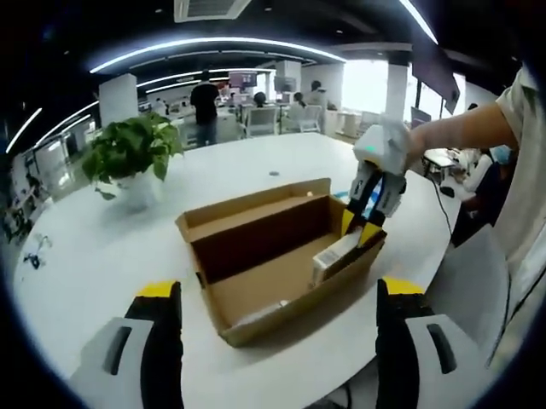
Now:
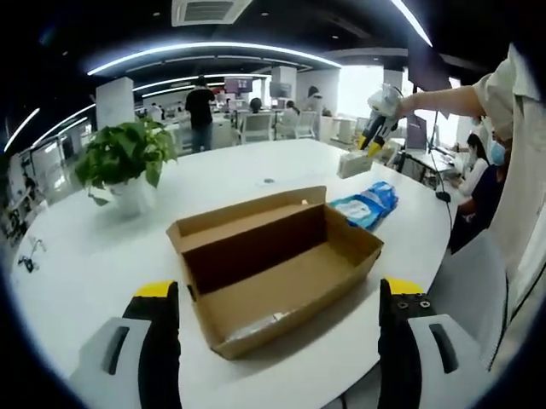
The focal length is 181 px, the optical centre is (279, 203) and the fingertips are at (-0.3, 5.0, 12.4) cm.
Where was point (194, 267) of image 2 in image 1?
[202, 256]
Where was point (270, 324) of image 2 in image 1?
[277, 310]
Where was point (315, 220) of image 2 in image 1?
[320, 211]
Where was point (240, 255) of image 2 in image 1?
[247, 244]
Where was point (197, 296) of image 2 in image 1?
[206, 283]
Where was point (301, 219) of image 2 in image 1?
[306, 210]
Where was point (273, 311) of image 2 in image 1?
[280, 298]
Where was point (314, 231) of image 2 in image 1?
[319, 222]
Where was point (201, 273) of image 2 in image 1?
[210, 261]
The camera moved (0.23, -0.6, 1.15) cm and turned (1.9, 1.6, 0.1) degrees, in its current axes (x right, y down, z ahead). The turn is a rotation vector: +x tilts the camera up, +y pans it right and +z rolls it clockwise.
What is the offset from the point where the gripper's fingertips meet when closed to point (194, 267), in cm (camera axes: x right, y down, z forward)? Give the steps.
In image 1: (202, 256)
Lens distortion: too large to triangulate
Estimated depth ≈ 24.9 cm
Right of the camera ≈ -13.5 cm
Down from the camera ≈ 10.2 cm
Offset = (right, down, depth) − fingertips = (-13.5, 10.2, 24.9) − (-0.3, 5.0, 12.4) = (-13.2, 5.2, 12.5) cm
Would the fingertips close on that exact spot? no
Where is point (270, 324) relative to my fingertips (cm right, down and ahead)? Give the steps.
In image 1: (277, 310)
Lens distortion: too large to triangulate
Estimated depth ≈ 15.7 cm
Right of the camera ≈ -0.9 cm
Down from the camera ≈ 12.6 cm
Offset = (right, down, depth) − fingertips = (-0.9, 12.6, 15.7) − (-0.3, 5.0, 12.4) = (-0.6, 7.6, 3.3) cm
Would the fingertips close on that exact spot? no
